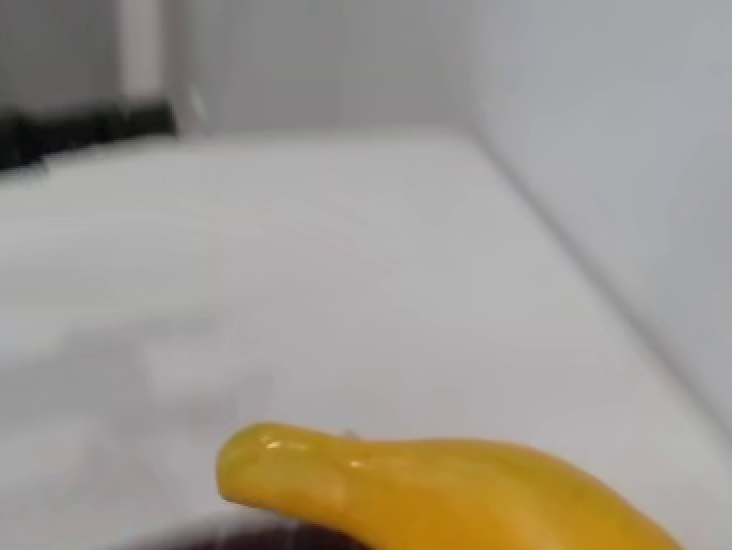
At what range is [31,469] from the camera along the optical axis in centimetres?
45.1

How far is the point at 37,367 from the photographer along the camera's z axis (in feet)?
1.633

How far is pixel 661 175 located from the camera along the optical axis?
0.540 meters

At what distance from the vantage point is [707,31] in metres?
0.495

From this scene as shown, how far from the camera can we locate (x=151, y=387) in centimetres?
49.6

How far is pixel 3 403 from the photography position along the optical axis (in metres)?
0.477

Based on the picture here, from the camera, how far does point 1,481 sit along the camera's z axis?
444 millimetres

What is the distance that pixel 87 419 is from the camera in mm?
476

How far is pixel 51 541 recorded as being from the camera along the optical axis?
16.65 inches
